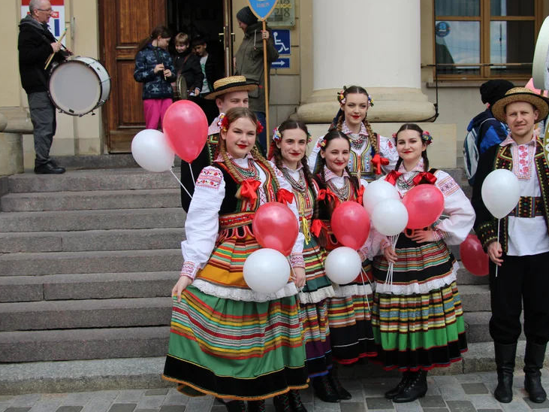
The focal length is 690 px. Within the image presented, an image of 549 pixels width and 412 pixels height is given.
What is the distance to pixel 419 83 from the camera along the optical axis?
6.81 meters

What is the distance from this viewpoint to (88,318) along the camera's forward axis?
522cm

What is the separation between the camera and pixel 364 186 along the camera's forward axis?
4.42 m

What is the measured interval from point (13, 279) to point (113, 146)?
3.88 m

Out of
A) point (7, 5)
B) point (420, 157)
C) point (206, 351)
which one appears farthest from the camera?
point (7, 5)

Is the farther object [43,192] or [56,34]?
[56,34]

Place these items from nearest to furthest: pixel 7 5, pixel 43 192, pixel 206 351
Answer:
pixel 206 351, pixel 43 192, pixel 7 5

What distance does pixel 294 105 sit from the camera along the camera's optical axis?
9.04 m

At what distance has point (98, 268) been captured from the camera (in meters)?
5.76

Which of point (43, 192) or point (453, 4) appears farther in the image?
point (453, 4)

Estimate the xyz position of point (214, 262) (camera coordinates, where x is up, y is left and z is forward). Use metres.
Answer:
(-0.30, 0.32, 3.71)

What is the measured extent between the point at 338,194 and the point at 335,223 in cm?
27

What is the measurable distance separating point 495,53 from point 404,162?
6323 mm

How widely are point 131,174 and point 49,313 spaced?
2.12 m

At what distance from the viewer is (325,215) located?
430 cm

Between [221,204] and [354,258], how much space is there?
2.75ft

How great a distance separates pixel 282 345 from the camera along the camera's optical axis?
3.85 meters

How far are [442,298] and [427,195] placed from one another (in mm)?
696

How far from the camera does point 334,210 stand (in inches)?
165

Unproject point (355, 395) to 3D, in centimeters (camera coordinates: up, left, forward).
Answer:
(-124, -53, 451)

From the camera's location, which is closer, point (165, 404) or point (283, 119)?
point (165, 404)

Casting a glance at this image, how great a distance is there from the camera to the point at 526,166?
421 cm

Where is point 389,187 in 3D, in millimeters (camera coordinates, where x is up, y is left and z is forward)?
(109, -680, 4091)
